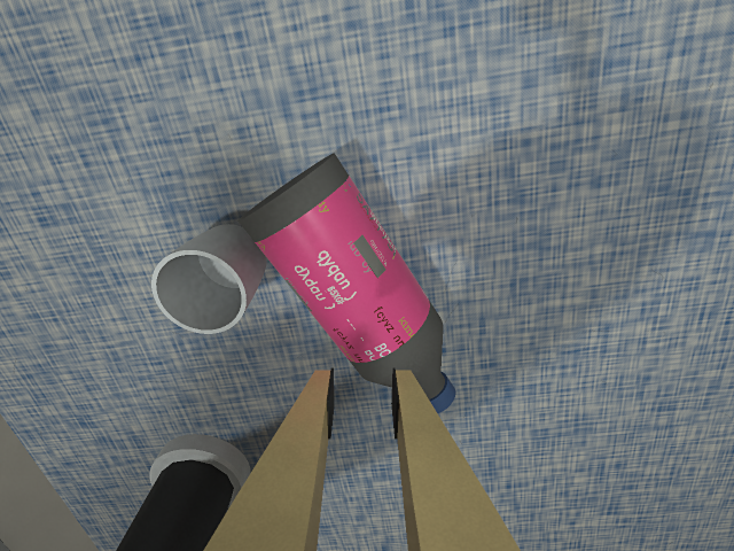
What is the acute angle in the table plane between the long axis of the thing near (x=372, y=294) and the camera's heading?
About 35 degrees
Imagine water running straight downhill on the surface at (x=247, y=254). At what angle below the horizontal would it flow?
About 87 degrees
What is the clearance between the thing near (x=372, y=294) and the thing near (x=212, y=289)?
About 13 mm
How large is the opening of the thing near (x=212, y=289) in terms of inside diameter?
About 50 mm
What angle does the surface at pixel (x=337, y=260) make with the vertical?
About 74 degrees
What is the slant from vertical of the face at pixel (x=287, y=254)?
About 69 degrees
